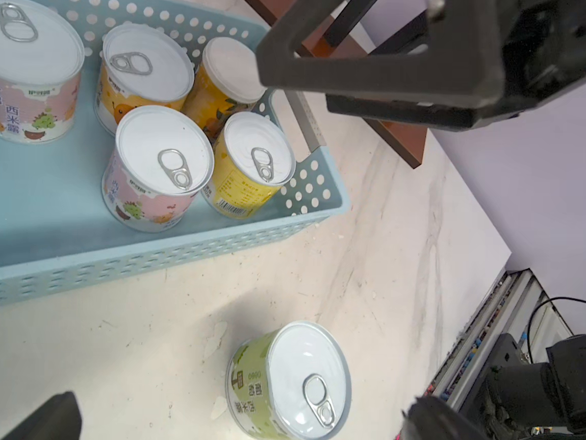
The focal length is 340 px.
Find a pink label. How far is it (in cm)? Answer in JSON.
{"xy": [20, 108], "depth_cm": 23.8}
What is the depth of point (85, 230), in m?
0.27
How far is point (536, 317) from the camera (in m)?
0.58
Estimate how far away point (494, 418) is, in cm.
40.0
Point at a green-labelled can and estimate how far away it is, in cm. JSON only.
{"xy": [289, 383], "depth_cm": 23.5}
